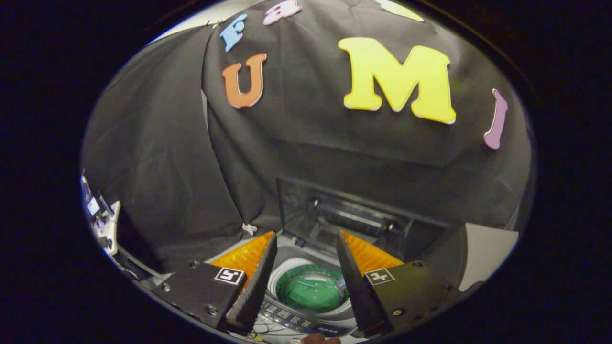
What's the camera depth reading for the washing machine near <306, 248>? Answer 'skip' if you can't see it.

14.1 inches.

